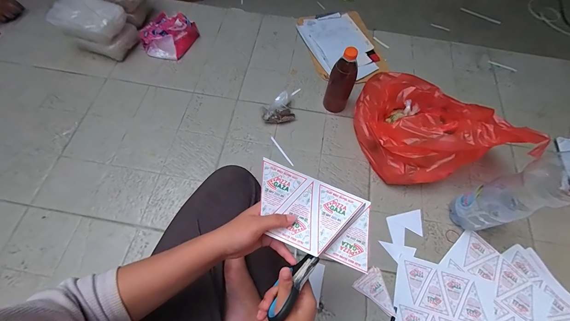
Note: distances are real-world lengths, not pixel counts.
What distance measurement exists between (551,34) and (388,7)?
0.83 m

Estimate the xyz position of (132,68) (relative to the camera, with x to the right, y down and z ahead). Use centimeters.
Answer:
(-47.3, -28.6, 81.2)

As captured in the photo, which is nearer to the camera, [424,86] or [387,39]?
[424,86]

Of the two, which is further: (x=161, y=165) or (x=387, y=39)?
(x=387, y=39)

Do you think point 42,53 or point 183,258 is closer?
point 183,258

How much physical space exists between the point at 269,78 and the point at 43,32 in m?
0.75

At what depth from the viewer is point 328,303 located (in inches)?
22.04

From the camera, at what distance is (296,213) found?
13.63 inches

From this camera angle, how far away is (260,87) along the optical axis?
2.647 feet

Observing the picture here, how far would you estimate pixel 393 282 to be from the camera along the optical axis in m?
0.58

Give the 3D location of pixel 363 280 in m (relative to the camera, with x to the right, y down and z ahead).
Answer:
(0.172, 0.262, 0.569)

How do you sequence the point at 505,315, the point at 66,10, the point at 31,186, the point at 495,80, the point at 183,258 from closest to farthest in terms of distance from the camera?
1. the point at 183,258
2. the point at 505,315
3. the point at 31,186
4. the point at 66,10
5. the point at 495,80

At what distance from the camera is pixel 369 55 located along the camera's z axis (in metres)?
0.86

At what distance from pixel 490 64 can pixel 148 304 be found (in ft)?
3.73

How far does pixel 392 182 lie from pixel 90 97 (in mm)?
871

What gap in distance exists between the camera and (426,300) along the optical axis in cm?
56.4

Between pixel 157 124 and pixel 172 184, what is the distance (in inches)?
7.30

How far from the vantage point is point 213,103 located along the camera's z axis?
771mm

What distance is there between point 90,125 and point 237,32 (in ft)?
1.77

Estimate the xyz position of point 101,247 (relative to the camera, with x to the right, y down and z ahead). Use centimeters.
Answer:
(-40.8, 19.4, 58.1)

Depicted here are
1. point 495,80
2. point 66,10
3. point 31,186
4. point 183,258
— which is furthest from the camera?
point 495,80

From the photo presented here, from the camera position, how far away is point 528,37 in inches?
52.11

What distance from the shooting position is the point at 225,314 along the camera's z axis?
45.1cm
